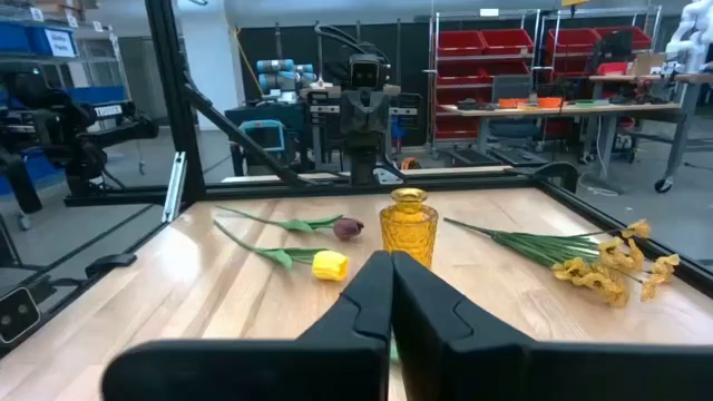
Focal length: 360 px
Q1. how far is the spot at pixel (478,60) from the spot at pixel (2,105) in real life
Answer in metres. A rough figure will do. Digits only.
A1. 4.2

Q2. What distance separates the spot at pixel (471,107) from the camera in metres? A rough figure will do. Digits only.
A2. 3.1

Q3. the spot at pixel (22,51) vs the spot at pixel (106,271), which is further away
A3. spot at pixel (22,51)

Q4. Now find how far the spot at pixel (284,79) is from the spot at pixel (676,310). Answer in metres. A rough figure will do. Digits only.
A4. 2.6

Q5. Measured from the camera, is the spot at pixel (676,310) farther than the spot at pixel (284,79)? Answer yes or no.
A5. no

